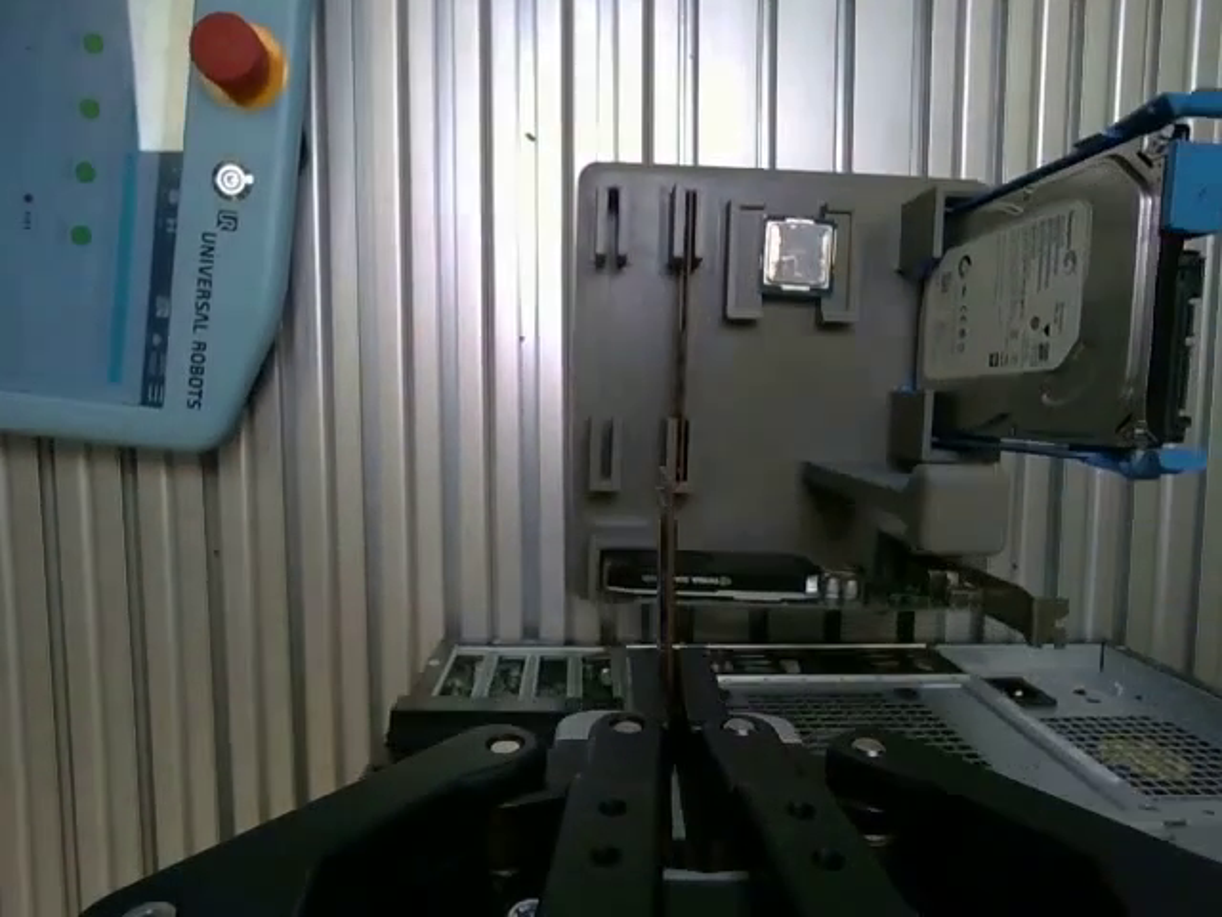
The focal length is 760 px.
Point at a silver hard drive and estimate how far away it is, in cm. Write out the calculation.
Pixel: (1058, 300)
Endpoints: (1050, 441), (1069, 166)
Span in the image = √((1069 − 1050)² + (441 − 166)²) = 276 px
Physical span ≈ 9.7 cm
Distance = focal length × physical span ÷ span in the image = 760 × 9.7 ÷ 276 = 26.7 cm
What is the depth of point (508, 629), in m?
0.386
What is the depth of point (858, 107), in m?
0.373
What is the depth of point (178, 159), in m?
0.331
